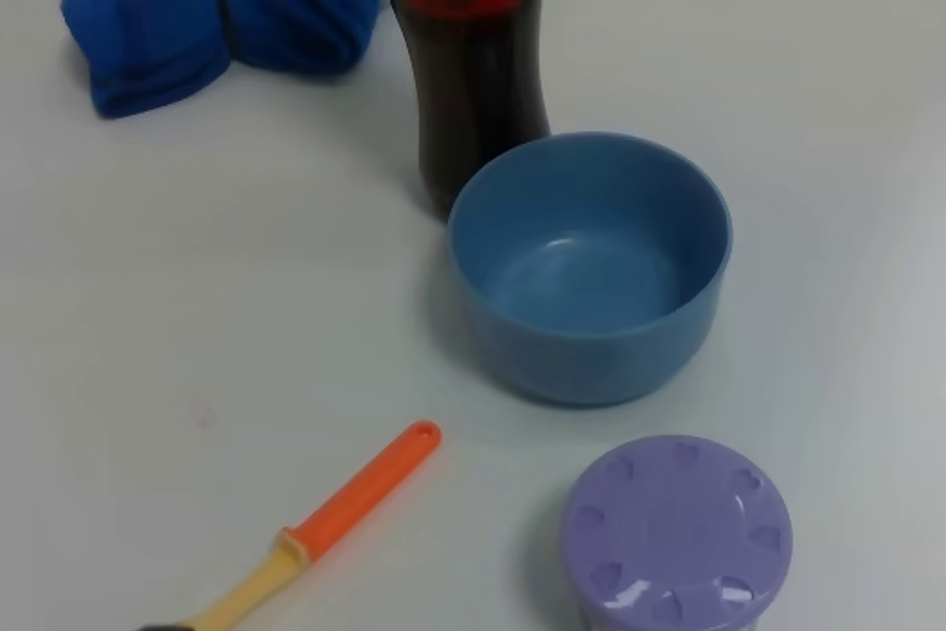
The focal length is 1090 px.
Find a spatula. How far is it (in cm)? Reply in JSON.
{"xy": [308, 529], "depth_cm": 41.0}
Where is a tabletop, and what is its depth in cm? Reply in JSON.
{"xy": [936, 270], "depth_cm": 50.5}
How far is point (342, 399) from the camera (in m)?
0.460
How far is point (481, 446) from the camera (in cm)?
44.6
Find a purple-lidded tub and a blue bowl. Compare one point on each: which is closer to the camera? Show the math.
Purple-lidded tub: pixel (675, 556), depth ≈ 35.2 cm
Blue bowl: pixel (589, 265), depth ≈ 49.3 cm
Compare the depths: 35.2 < 49.3
Closer to the camera: purple-lidded tub
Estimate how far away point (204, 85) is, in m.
0.571
